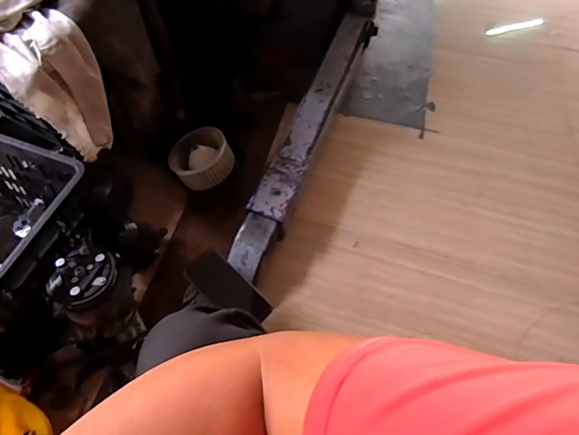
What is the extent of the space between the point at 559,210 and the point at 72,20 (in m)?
1.187

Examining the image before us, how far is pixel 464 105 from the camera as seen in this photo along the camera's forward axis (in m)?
1.356

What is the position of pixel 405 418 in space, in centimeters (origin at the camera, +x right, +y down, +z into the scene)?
(5.0, 8.8, 20.6)

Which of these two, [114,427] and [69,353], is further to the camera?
[69,353]

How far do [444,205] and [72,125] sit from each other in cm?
88.3

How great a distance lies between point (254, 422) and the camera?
26.3cm

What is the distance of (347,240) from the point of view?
1.024 metres

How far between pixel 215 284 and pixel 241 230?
6.62 inches

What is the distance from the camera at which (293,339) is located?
287mm

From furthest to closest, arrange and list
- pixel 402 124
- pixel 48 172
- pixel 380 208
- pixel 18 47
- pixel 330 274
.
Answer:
pixel 402 124
pixel 380 208
pixel 330 274
pixel 48 172
pixel 18 47

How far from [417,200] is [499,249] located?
0.209 meters

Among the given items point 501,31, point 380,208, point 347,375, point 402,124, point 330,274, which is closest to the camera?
point 347,375

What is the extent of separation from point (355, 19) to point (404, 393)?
4.089 ft

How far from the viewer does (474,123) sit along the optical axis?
1321 millimetres

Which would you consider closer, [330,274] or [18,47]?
[18,47]

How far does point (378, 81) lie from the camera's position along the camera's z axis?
1371 millimetres

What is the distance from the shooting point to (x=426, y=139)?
1.247 meters

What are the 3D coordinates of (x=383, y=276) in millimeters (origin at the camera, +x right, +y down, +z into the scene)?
(195, 122, 958)

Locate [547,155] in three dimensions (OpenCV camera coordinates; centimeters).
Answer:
(71.3, -18.2, 127.4)

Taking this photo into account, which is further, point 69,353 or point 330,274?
point 330,274

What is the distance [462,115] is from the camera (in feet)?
4.372

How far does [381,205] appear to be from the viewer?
1.100 m

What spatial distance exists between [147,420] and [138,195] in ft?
2.713
